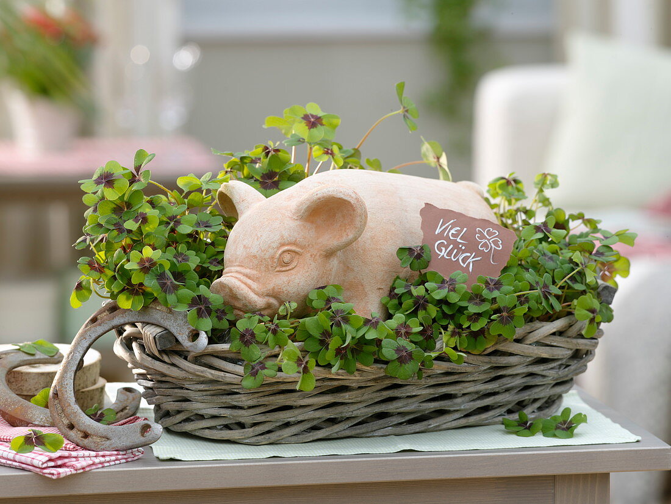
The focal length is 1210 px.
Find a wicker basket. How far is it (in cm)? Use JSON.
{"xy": [360, 392], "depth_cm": 97.9}
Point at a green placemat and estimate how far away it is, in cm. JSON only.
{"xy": [385, 443], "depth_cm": 99.4}
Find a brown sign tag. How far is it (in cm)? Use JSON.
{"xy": [465, 243], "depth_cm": 103.1}
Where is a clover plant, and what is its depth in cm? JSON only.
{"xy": [337, 336], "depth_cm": 94.3}
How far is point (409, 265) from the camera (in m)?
1.009
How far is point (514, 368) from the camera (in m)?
1.013
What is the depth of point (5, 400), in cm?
101.7
